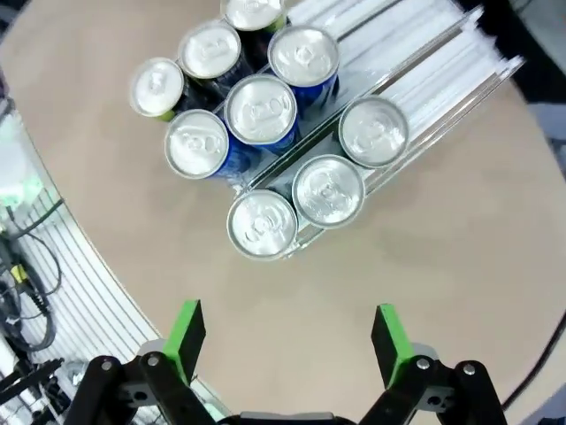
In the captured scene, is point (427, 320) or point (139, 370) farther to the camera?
point (427, 320)

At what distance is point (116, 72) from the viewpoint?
36.5 cm

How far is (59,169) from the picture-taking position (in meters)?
0.39

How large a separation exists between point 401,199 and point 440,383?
0.29 meters

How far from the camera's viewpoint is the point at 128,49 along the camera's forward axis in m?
0.36

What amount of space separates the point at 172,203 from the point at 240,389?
0.28m

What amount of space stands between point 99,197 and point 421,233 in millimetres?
424

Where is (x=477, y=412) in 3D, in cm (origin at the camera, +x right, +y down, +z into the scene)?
(5.5, 5.4, 6.6)

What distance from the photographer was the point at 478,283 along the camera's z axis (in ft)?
1.16

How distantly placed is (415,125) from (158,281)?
1.236 feet

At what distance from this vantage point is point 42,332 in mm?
608

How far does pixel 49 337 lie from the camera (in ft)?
1.94

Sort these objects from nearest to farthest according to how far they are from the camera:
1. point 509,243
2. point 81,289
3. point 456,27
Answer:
point 456,27 → point 509,243 → point 81,289

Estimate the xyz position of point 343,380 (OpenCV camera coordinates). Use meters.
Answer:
(0.084, 0.219, 0.394)

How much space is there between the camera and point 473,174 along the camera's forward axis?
336 mm

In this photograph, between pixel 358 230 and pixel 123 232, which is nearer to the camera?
pixel 358 230

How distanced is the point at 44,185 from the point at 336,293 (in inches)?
24.57

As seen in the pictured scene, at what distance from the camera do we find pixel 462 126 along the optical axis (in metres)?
0.33

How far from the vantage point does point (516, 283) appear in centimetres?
34.8

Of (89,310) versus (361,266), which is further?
(89,310)

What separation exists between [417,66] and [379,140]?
189 mm

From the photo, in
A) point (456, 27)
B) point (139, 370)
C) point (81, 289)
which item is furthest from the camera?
point (81, 289)

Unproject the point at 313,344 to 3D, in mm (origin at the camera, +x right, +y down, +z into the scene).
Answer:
(40, 161, 390)
